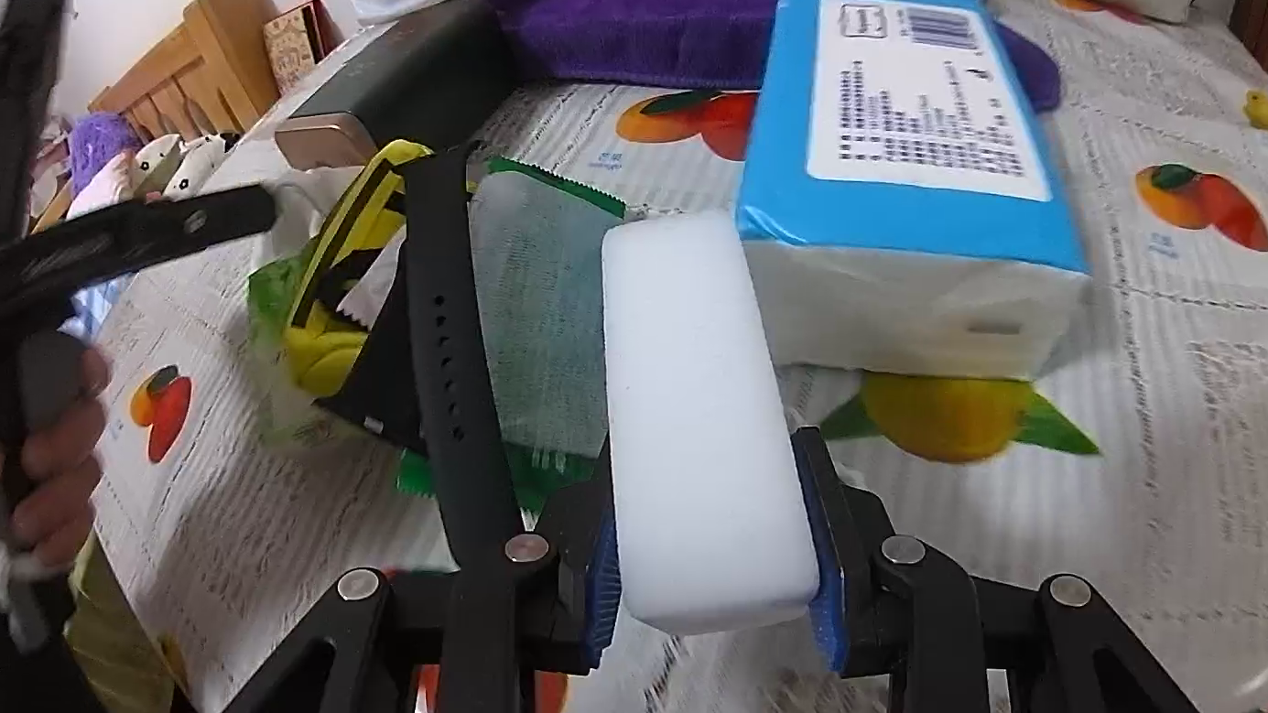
If both were identical tools, which would look smaller to this wrist camera, the blue tissue pack or the white sponge block at (715, 549)?
(a) the blue tissue pack
(b) the white sponge block
a
Compared with the white sponge block at (715, 549), does the blue tissue pack need the focus ring turned more toward infinity?
(a) yes
(b) no
a
